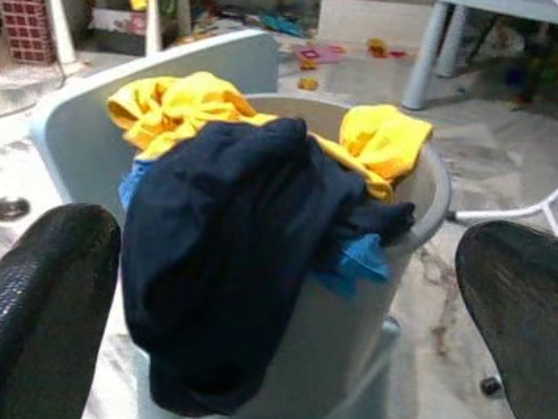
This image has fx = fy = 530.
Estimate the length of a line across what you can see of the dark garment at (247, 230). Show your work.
Actual size ≈ 21.3 cm
Opposite edges: (141, 346), (321, 150)
Size in the image = √((321 − 141)² + (346 − 150)²) = 266 px
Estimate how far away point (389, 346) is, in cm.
75.9
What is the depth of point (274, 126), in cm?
41.2
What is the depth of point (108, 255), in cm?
9.2
